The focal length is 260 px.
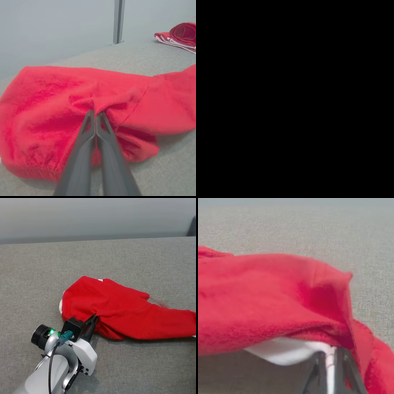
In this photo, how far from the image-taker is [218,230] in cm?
33.0

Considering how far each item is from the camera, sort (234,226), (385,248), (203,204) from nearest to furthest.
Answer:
1. (385,248)
2. (234,226)
3. (203,204)

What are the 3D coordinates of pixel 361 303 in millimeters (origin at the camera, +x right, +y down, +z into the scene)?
(49, 5, 194)

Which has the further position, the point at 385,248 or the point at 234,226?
the point at 234,226

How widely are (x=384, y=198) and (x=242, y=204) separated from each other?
14.52 inches

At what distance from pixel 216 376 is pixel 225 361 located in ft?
0.04

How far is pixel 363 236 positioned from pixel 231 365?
19.7 centimetres

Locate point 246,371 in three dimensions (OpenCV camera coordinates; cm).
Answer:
(-3.0, 4.6, 15.9)

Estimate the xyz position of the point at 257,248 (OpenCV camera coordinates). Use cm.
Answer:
(-3.8, -4.7, 27.9)

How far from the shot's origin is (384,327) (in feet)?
0.56

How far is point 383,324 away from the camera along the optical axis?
0.17m

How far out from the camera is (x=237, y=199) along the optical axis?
29.60 inches

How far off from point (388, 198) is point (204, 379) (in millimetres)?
637

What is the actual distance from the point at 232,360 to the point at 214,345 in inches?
1.76

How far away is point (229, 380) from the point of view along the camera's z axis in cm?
15.6

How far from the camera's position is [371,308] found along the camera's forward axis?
0.19 m

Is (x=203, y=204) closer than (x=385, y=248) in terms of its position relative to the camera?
No

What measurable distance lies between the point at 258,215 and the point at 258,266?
0.23m

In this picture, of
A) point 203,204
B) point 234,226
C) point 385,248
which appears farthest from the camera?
point 203,204

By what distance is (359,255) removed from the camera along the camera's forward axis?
250 mm

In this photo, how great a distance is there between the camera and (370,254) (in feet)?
0.82

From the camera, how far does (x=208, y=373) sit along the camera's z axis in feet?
0.53
